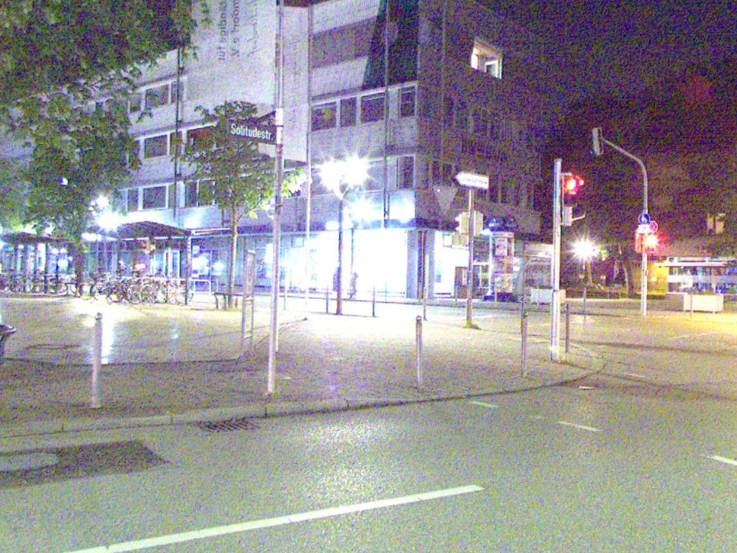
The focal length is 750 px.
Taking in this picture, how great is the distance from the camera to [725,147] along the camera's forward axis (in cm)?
5247

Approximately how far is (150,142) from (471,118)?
81.5ft

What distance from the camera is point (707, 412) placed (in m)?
8.17

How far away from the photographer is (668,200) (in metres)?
54.9

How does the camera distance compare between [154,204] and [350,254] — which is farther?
[154,204]

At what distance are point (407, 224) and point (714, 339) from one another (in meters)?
23.5

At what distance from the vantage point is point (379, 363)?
36.9 ft

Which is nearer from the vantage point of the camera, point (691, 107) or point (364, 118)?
point (364, 118)

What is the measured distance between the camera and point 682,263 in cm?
5538

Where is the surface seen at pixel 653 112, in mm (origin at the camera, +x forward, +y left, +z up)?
(74138, -27701, 15391)

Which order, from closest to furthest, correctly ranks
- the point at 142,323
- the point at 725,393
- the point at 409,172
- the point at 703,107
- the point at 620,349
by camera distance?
the point at 725,393, the point at 620,349, the point at 142,323, the point at 409,172, the point at 703,107

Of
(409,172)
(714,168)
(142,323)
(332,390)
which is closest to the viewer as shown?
(332,390)

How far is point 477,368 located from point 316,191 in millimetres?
32081

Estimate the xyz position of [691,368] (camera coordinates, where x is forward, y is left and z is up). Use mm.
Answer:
(12277, -5174, -1409)

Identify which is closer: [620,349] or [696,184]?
[620,349]

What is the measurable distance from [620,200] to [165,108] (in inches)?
1233

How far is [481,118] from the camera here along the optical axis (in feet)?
145

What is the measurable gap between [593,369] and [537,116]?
127 feet

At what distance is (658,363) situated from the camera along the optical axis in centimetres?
1284

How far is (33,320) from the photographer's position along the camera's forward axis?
16169 mm

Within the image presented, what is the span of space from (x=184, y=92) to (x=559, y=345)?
837 centimetres

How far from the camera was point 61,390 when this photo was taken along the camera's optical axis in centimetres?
791

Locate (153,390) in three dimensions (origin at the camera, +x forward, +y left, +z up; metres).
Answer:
(8.19, 2.38, -1.20)
